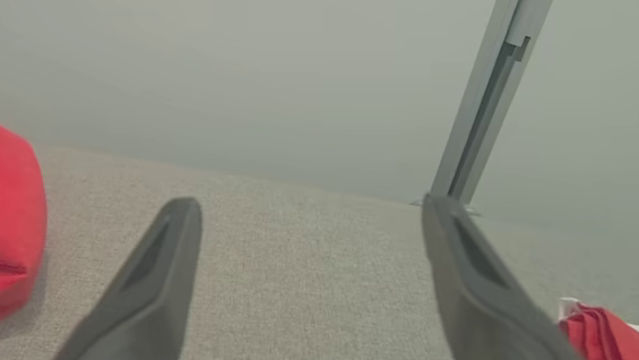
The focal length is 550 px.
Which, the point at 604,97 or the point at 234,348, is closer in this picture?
the point at 234,348

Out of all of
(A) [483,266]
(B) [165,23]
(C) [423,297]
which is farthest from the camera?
(B) [165,23]

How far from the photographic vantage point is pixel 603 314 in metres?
0.29

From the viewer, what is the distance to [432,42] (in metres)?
0.72

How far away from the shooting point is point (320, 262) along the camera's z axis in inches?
14.82

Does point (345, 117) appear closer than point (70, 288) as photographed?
No

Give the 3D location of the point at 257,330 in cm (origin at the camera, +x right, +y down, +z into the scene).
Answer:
(-3.4, 8.1, 30.2)

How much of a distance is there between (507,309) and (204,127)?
69.3cm

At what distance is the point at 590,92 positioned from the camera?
769 mm

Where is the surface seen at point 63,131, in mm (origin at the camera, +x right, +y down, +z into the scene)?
(-333, -63, 723)

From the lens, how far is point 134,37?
682mm

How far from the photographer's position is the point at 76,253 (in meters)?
0.33

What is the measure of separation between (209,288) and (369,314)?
9.6cm

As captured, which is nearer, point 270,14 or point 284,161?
point 270,14

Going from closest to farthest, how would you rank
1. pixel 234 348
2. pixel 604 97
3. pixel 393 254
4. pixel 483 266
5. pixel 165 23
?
1. pixel 483 266
2. pixel 234 348
3. pixel 393 254
4. pixel 165 23
5. pixel 604 97

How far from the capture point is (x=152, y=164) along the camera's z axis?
0.48 meters

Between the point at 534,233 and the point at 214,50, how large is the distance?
1.423 feet

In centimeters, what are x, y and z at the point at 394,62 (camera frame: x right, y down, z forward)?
(9.7, -15.3, 72.7)

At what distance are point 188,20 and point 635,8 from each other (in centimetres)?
57.6

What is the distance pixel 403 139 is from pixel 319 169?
0.12m

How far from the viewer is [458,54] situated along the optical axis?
731 millimetres

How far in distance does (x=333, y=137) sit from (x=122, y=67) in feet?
0.94

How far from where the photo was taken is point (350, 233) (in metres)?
0.43
